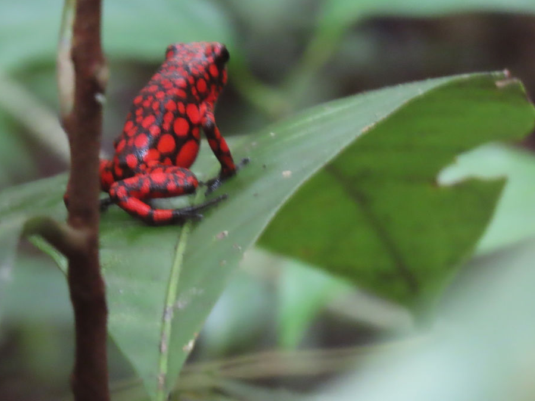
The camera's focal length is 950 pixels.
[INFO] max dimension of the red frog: 3.3 centimeters
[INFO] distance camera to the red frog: 16.6 centimeters
